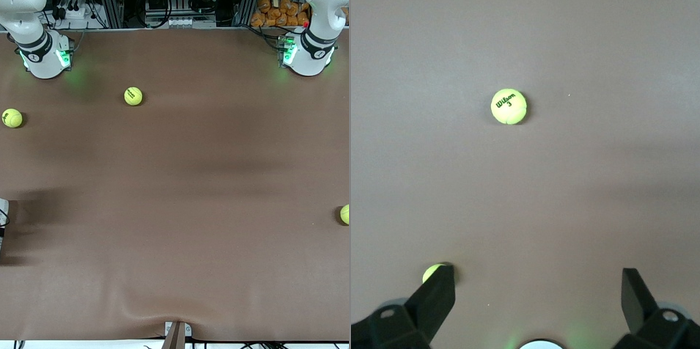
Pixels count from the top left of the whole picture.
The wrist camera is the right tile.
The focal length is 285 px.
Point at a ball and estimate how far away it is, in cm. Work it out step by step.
Pixel: (509, 106)
Edges: (490, 106), (527, 106)
Size in pixels = 527 − 490 = 37 px
Real size ≈ 7.0 cm
Distance from the camera = focal length × real size ÷ size in pixels = 285 × 7.0 ÷ 37 = 53.9 cm
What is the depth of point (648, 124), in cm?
59.7
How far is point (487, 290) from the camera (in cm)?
68.2
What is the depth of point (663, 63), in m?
0.571
